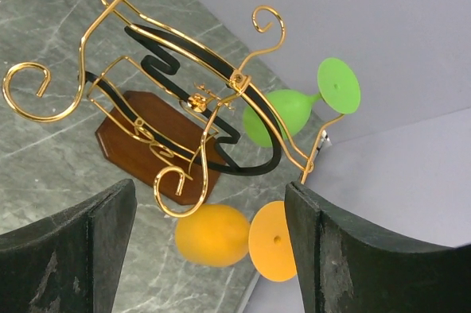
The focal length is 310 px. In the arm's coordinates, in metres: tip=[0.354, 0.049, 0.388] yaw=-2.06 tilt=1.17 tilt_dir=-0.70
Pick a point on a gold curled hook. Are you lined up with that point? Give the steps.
Gold curled hook: pixel (113, 5)
Spot straight below the gripper: (109, 209)
Offset right in the picture ~ -0.045 m
Offset up in the picture ~ 0.159 m
Picture right, in the arm's axes = (cos(yaw), sin(yaw)) = (cos(-2.06), sin(-2.06)) = (-0.470, -0.883)
Picture up, in the arm's axes = (-sin(yaw), cos(yaw)) = (0.883, -0.470)
Move = offset right * picture right + offset up * picture up = -0.045 * (-0.470, -0.883) + 0.159 * (0.883, -0.470) = (0.162, -0.035) m
Goal = tip + move = (0.354, 0.049) + (0.162, -0.035) = (0.516, 0.014) m
Distance to move = sqrt(0.162**2 + (-0.035)**2) = 0.166 m
Lined up (within 0.02 m)? 0.166 >= 0.02, so no
